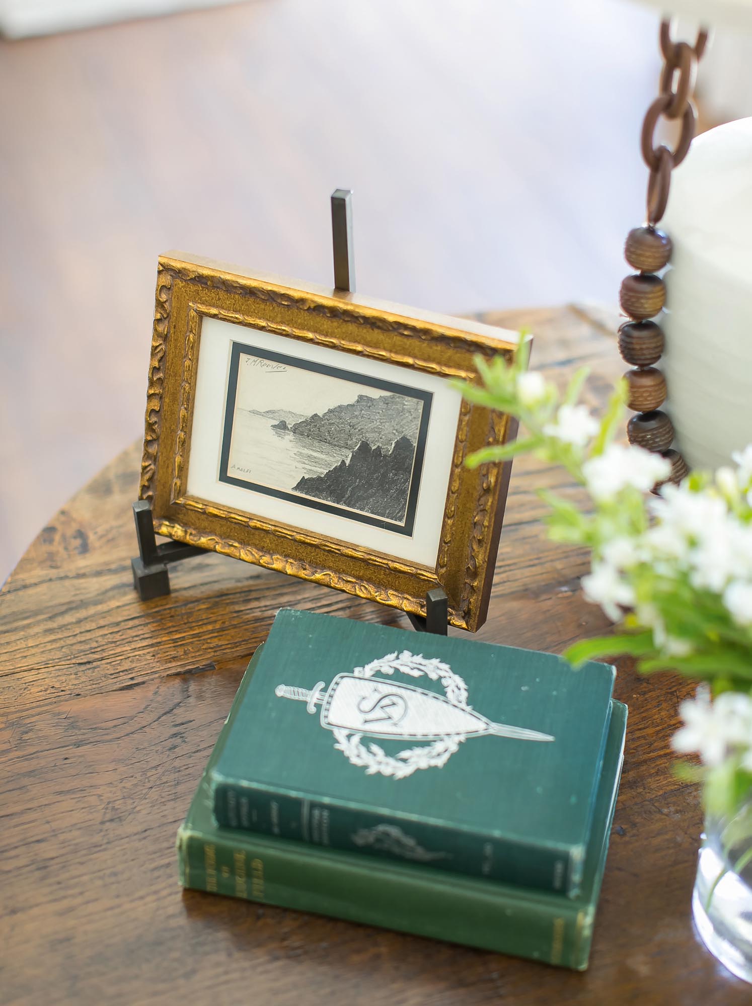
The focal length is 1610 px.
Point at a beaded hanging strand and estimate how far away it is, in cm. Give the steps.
Location: (655, 254)
Edge pixels: (667, 21), (671, 480)
Size in the image = sqrt((671 - 667)^2 + (480 - 21)^2) = 459 px
Physical size ≈ 23.9 cm
Depth = focal length * physical size / size in the image = 1610 * 23.9 / 459 = 83.8 cm
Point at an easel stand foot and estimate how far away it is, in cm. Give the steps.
Location: (154, 555)
Edge pixels: (147, 500), (159, 596)
Size in the image = sqrt((159 - 147)^2 + (596 - 500)^2) = 97 px
Physical size ≈ 5.4 cm
Depth = focal length * physical size / size in the image = 1610 * 5.4 / 97 = 89.6 cm
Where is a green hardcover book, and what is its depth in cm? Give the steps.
Location: (406, 882)
Edge pixels: (180, 867), (597, 894)
Size in the image = sqrt((597 - 180)^2 + (894 - 867)^2) = 418 px
Physical size ≈ 18.6 cm
Depth = focal length * physical size / size in the image = 1610 * 18.6 / 418 = 71.6 cm
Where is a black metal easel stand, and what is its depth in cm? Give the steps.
Location: (176, 551)
Edge pixels: (158, 596), (351, 192)
Size in the image = sqrt((351 - 158)^2 + (596 - 192)^2) = 448 px
Physical size ≈ 24.6 cm
Depth = focal length * physical size / size in the image = 1610 * 24.6 / 448 = 88.4 cm
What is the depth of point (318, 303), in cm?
82.2
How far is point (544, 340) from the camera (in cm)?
111.8
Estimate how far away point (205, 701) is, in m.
0.833
